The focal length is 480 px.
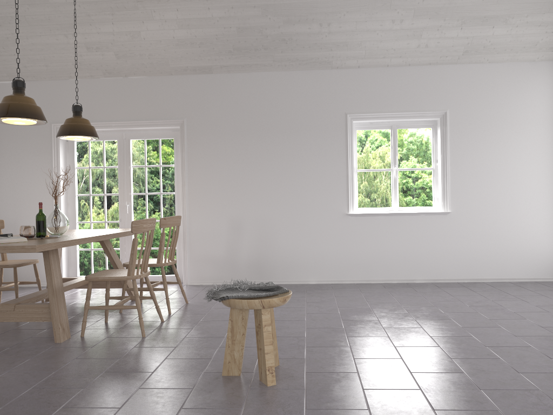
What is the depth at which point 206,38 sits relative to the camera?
5.56 metres

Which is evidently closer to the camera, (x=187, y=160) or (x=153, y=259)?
(x=153, y=259)

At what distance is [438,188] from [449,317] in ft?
7.61

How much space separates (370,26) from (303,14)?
77cm

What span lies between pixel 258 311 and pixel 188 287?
3.30 meters

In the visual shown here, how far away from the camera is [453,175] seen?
19.1 ft

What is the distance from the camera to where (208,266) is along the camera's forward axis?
19.7 ft

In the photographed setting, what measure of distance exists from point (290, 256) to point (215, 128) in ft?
6.10

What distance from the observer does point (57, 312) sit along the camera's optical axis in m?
3.63

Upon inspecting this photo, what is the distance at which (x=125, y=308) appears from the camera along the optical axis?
3.71 metres

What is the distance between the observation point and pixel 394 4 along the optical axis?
16.9 ft

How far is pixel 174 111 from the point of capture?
19.8ft

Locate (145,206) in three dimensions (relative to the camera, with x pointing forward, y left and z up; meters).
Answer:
(6.28, 1.72, 0.02)

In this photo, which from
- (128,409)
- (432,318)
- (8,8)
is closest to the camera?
(128,409)

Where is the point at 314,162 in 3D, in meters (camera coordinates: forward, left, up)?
(5.92, -0.46, 0.55)

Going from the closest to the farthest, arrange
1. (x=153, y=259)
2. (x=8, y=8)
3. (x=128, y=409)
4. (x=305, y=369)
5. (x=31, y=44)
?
(x=128, y=409)
(x=305, y=369)
(x=153, y=259)
(x=8, y=8)
(x=31, y=44)

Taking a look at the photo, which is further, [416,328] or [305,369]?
[416,328]

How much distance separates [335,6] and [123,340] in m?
3.98

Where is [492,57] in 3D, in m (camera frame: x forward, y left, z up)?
(5.70, -2.57, 1.79)

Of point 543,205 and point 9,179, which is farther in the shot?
point 9,179

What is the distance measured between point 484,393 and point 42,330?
3.30 m

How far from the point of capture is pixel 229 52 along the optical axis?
5718mm

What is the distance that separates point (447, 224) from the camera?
5.82 metres
